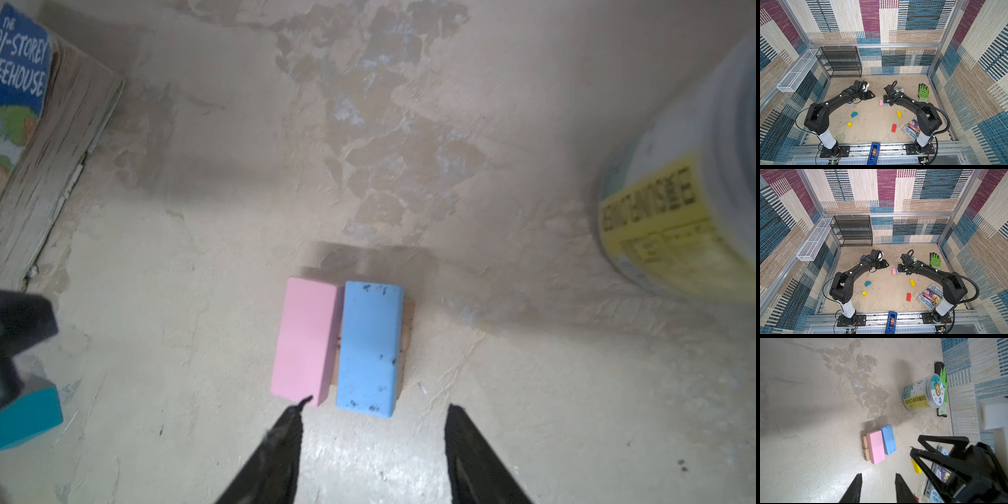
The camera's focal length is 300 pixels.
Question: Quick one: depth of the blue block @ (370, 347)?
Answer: about 15.0 cm

